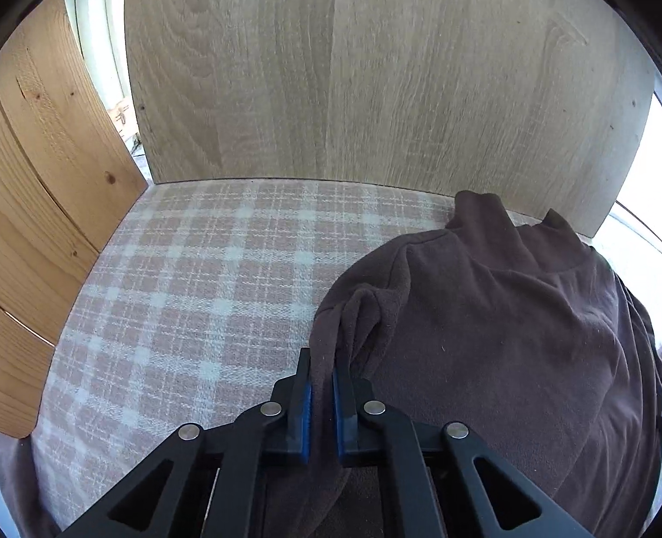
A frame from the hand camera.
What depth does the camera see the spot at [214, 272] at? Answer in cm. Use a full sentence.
From where the picture was taken, the spot at [214, 272] is about 14.7 cm away.

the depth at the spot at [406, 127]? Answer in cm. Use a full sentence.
The spot at [406, 127] is at a depth of 18.6 cm.

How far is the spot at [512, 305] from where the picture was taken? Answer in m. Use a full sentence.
From where the picture was taken, the spot at [512, 305] is about 0.120 m away.

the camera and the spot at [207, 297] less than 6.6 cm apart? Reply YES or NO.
NO

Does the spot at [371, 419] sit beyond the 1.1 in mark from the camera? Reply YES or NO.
YES

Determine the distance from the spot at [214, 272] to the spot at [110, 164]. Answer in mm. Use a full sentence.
The distance separating the spot at [214, 272] and the spot at [110, 164] is roughly 157 mm.

